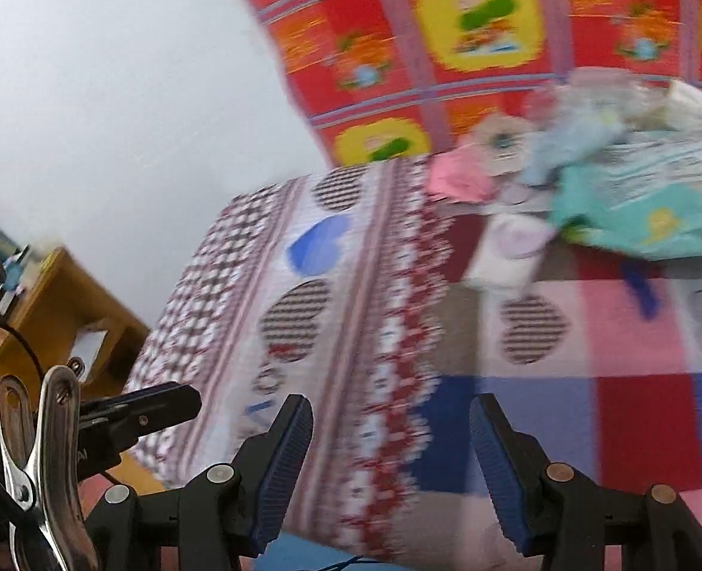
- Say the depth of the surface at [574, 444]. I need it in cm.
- ~16.8 cm
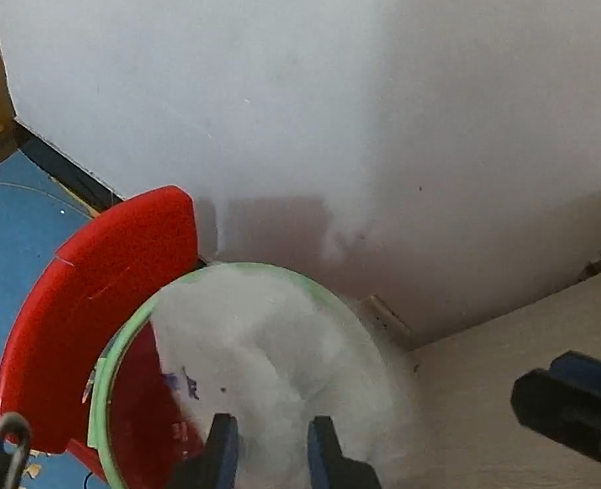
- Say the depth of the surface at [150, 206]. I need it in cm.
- ~34.8 cm
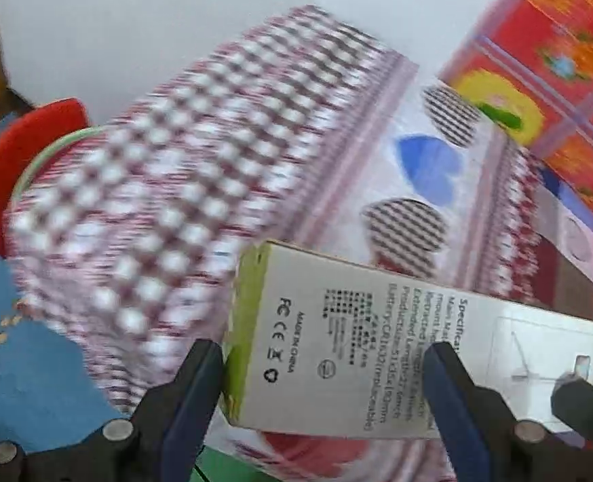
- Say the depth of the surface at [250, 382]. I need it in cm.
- ~10.3 cm
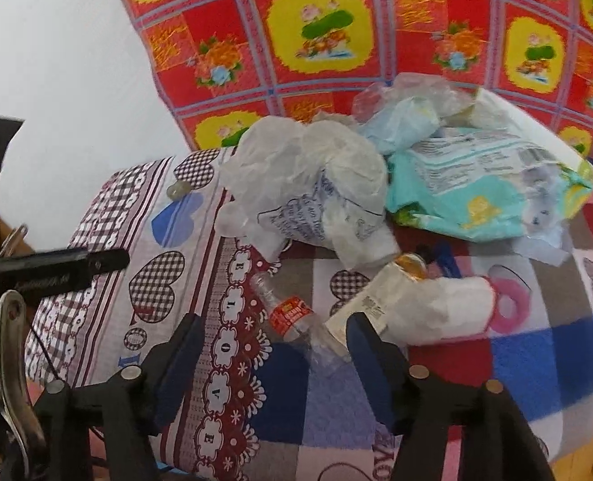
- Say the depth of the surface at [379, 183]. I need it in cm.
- ~21.1 cm
